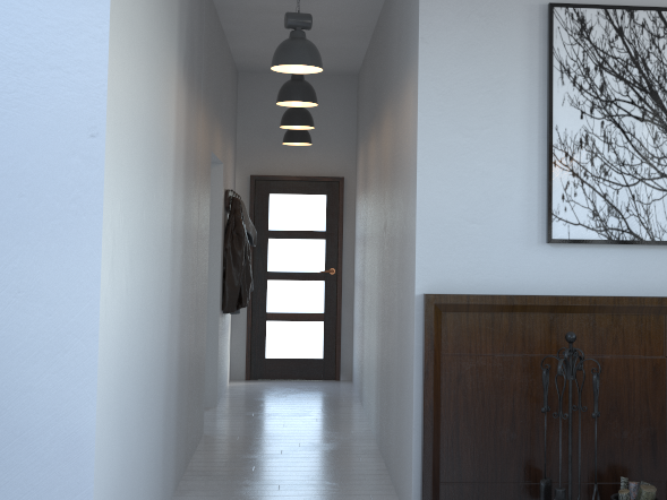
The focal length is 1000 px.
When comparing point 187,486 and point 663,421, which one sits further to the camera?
point 187,486

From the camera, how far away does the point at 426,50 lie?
5.22 m

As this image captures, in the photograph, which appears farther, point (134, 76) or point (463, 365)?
point (463, 365)

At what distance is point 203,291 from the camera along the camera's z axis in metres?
7.47

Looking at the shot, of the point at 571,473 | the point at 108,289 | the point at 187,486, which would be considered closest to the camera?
the point at 108,289

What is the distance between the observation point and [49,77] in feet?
11.7

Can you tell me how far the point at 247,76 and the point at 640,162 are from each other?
6357 millimetres

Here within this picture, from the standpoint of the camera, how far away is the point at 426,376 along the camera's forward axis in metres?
5.16

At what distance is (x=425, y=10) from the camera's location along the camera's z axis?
522 cm

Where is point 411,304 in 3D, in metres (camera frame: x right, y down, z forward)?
(0.42, 0.29, 5.38)

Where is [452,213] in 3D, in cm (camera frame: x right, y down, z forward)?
(62, -19, 524)

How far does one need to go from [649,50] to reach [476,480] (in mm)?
2442

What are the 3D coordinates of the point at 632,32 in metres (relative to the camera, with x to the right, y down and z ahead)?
(1.60, -1.16, 5.23)

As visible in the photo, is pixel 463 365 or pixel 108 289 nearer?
pixel 108 289

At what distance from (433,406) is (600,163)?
5.07 feet

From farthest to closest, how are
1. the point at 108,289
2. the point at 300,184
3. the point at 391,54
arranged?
the point at 300,184, the point at 391,54, the point at 108,289

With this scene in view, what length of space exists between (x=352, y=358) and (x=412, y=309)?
559cm

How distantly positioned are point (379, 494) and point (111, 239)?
9.53ft

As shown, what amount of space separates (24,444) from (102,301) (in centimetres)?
55

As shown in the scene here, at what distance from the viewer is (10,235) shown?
11.7 feet

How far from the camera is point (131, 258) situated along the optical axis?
13.9 ft

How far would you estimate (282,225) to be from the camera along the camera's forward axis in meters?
10.9

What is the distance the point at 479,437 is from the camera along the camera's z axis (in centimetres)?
521
